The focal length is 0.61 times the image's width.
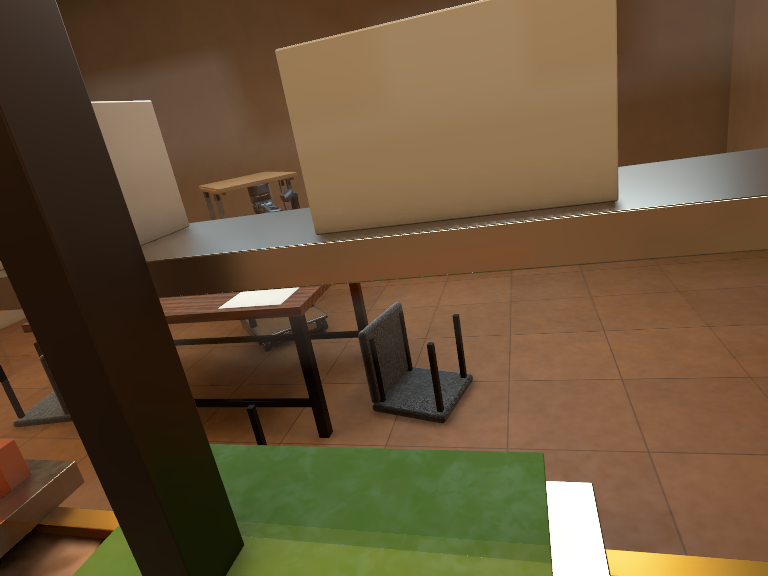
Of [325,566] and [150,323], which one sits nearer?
[150,323]

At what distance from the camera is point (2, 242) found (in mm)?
366

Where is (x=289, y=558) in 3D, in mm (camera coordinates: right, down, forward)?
(-101, 290, 520)

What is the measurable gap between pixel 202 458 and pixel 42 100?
344mm

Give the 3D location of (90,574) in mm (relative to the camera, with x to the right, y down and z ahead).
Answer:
(-330, 322, 546)

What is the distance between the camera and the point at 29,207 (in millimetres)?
348

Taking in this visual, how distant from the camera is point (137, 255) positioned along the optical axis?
429 millimetres

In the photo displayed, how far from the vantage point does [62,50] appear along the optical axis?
1.220ft

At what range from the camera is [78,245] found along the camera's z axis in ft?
1.22

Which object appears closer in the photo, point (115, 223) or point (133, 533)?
point (115, 223)

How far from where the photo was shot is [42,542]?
2.699 feet

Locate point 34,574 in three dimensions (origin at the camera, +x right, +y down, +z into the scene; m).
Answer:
(-0.546, 0.448, 0.759)

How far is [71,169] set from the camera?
372mm

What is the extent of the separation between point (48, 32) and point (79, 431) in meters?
0.32

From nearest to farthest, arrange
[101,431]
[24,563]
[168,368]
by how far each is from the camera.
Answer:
[101,431] < [168,368] < [24,563]

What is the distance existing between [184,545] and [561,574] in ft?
1.31

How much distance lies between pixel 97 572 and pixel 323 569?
0.27 meters

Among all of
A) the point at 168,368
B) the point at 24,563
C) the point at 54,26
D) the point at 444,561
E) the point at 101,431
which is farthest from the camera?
the point at 24,563

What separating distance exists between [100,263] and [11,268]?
0.200 feet

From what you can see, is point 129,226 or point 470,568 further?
point 470,568

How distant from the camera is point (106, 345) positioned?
39.1 cm

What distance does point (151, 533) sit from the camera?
17.80 inches

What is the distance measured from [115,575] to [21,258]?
1.255 feet
